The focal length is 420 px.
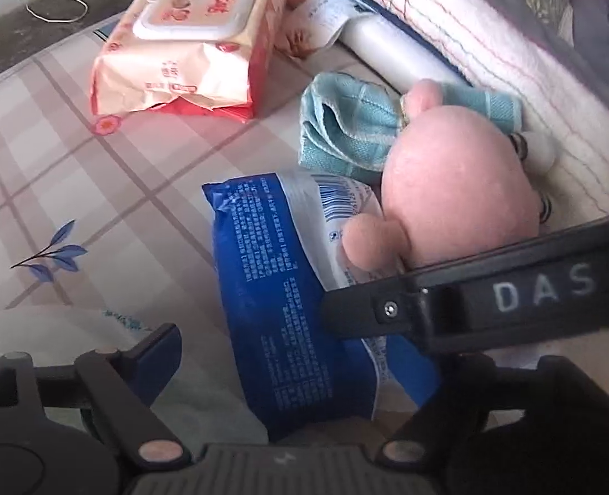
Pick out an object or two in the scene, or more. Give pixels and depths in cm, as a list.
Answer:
- pale crinkled plastic bag (68,339): 13.7 cm
- white cylinder (390,49): 30.0 cm
- flip lid (199,3): 25.3 cm
- folded teal checked towel (351,120): 24.2 cm

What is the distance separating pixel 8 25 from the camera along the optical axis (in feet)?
3.517

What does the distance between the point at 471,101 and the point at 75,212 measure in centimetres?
26.2

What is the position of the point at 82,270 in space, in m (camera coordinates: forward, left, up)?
(0.218, 0.128, -0.014)

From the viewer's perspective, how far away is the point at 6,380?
7.6 centimetres

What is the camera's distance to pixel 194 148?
261 mm

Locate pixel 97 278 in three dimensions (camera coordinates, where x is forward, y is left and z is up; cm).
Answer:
(21.7, 11.8, -1.8)

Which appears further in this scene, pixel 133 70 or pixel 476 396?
pixel 133 70

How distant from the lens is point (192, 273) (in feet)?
0.732

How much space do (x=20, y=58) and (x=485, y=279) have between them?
56.18 inches

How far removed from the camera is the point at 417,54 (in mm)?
290

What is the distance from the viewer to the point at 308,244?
7.14 inches

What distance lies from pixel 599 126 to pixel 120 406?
1.026ft

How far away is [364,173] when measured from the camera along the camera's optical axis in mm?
241

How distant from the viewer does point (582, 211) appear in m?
0.230

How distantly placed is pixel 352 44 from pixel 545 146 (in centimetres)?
17.9

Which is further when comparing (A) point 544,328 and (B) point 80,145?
(B) point 80,145

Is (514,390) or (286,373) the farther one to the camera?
(286,373)
